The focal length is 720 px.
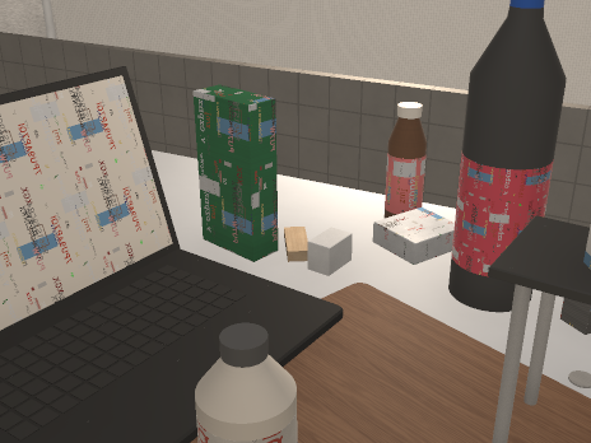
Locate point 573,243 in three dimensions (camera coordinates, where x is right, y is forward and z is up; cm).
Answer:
(19.6, 50.0, -1.6)

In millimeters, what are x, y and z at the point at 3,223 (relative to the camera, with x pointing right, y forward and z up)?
(-266, 669, -2)

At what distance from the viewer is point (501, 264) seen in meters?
0.473

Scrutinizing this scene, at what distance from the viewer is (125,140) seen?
2.553ft

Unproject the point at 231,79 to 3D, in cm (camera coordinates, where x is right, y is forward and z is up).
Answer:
(-10.0, 113.5, 22.1)

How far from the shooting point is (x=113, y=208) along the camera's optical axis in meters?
0.764

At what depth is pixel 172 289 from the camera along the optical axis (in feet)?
2.448

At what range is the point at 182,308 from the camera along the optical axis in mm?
710

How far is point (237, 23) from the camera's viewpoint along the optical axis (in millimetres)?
2849

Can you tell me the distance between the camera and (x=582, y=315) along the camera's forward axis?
686mm

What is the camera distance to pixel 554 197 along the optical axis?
0.956 meters

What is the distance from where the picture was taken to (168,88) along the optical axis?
120.0cm
